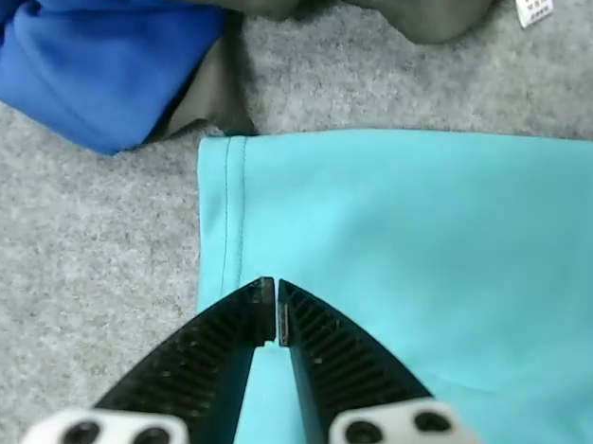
In camera coordinates, pixel (35, 231) has a depth of 19.7 centimetres.
In camera coordinates, pixel (202, 116) has a depth of 16.1 centimetres.
A string stretched from pixel (35, 231) to pixel (340, 168) would measure 14.2 centimetres.
The range from the camera to pixel (249, 57) is 18.6 centimetres.
Pixel (434, 370) and pixel (360, 347) differ in depth, and the closer of them is pixel (360, 347).
Pixel (76, 244) lies at roughly 19.6 centimetres from the camera.
The distance from the camera to pixel (340, 168) is 18.5 centimetres.
